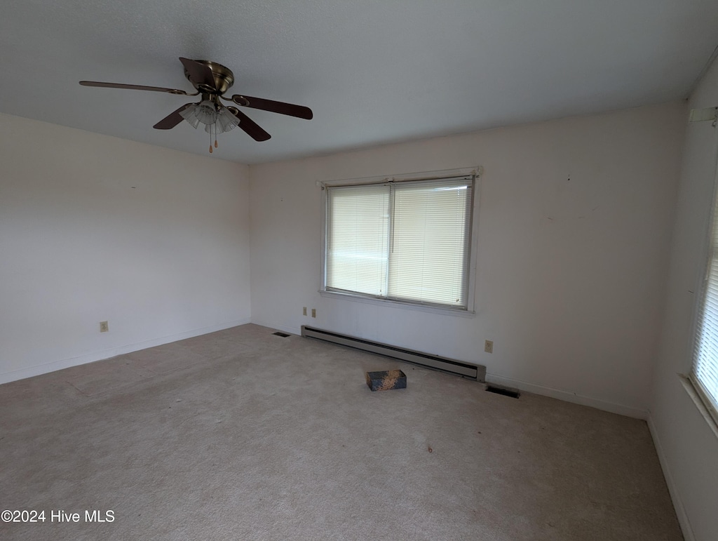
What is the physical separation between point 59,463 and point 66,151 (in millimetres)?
2811

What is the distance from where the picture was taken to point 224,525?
4.62 feet

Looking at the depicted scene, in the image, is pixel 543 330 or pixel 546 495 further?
pixel 543 330

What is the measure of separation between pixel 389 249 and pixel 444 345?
1195mm

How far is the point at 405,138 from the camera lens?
312cm

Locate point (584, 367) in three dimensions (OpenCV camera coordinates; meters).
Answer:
(1.89, 0.81, 2.52)

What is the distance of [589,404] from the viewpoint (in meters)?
2.51

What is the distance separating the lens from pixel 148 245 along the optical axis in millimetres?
3617

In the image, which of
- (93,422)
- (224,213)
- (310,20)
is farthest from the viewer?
(224,213)

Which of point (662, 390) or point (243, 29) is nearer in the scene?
point (243, 29)

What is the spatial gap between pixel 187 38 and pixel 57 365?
130 inches

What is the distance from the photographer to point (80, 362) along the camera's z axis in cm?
313

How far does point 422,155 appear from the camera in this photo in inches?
124

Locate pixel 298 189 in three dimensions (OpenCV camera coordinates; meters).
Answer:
(-0.83, -1.10, 4.11)

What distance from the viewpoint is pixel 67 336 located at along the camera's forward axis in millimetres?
3043

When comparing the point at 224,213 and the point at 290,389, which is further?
the point at 224,213

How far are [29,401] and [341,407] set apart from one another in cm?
248

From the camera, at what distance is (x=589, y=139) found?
2.41m

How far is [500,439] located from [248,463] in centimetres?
165

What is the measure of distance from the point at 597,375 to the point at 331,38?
308 centimetres

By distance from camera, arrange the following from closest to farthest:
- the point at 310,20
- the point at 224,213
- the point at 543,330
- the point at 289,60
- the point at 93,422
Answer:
the point at 310,20
the point at 289,60
the point at 93,422
the point at 543,330
the point at 224,213

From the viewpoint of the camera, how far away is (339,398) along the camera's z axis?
2.56 metres

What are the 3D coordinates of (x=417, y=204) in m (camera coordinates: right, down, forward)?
(0.63, -0.70, 3.22)
